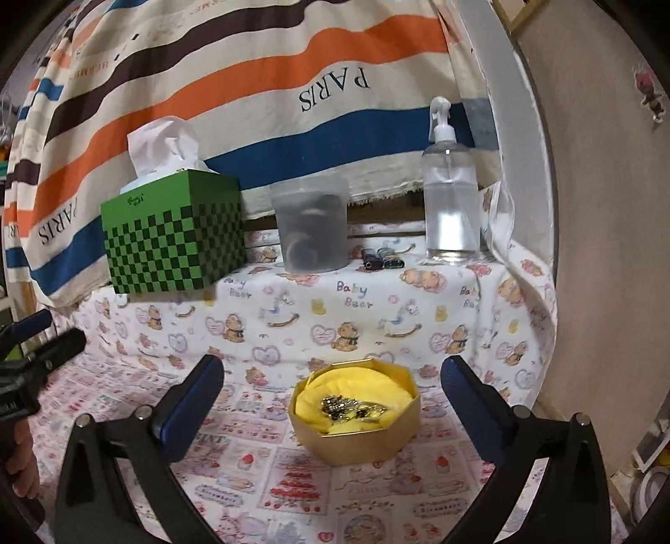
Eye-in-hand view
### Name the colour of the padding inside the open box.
Bright yellow

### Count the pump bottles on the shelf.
There is one pump bottle on the shelf.

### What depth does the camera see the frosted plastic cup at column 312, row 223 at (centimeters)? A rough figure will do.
27 centimeters

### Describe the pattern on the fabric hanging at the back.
Wide coloured stripes with lettering

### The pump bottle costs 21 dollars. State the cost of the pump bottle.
The pump bottle costs 21 dollars.

